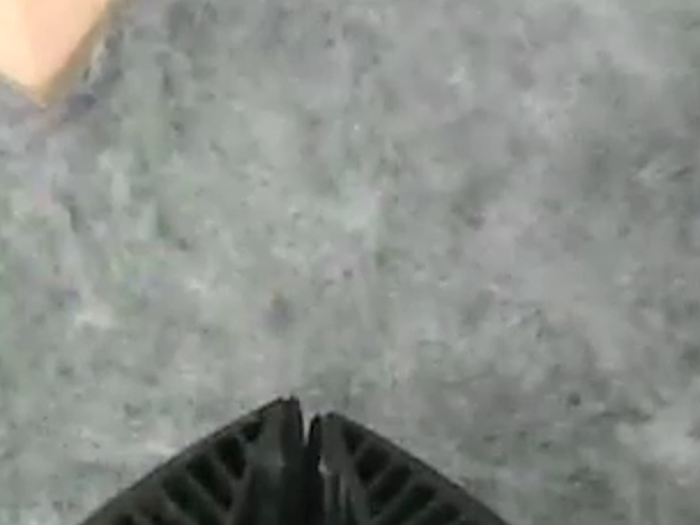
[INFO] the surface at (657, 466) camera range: 141 mm.
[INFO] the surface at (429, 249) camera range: 140 mm.
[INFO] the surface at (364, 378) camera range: 138 mm.
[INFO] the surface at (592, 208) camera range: 143 mm.
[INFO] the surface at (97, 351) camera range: 135 mm.
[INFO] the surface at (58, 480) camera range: 133 mm.
